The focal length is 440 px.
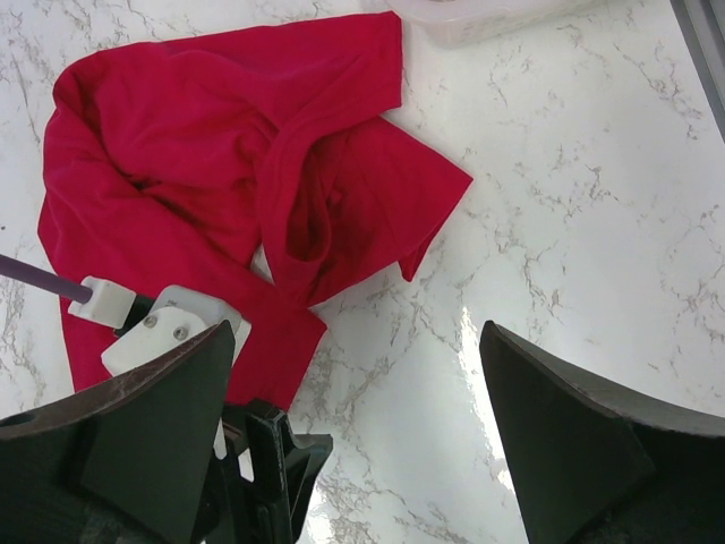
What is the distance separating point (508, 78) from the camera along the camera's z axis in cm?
33.5

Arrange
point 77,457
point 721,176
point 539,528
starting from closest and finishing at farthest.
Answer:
point 77,457 < point 539,528 < point 721,176

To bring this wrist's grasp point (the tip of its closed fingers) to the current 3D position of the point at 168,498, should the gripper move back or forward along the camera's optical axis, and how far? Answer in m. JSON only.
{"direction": "back", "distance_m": 0.050}

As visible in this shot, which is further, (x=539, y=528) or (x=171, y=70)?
(x=171, y=70)

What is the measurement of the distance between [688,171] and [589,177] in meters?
0.068

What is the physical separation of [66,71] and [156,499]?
1.264ft

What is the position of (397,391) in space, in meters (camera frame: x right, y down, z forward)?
(0.028, 0.090, 0.338)

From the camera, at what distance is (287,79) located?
321 mm

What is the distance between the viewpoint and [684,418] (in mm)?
70

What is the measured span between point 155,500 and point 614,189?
0.343m

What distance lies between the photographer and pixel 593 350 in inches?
12.63

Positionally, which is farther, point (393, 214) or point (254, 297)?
point (254, 297)

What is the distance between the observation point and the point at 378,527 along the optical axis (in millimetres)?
337

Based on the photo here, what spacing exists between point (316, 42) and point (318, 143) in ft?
0.306

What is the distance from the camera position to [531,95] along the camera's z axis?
33.2 centimetres

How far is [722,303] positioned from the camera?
311 mm

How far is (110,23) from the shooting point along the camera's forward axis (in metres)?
0.381

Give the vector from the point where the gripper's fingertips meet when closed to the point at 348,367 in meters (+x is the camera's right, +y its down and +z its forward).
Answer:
(-0.007, 0.053, 0.195)

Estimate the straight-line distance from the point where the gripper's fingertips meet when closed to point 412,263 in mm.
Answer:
182

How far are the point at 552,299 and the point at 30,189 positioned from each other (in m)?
0.447

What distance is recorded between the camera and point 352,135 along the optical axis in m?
0.324

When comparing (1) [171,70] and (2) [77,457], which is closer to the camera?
(2) [77,457]

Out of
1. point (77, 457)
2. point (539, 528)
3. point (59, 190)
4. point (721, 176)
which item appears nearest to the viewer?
point (77, 457)

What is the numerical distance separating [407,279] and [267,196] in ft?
0.378

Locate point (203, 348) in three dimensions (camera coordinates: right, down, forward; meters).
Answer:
(-0.043, 0.021, 0.122)

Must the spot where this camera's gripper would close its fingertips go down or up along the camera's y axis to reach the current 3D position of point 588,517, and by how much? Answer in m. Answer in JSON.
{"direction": "down", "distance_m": 0.024}

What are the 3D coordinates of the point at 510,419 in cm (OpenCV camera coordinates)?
(4.1, 4.0, 12.0)
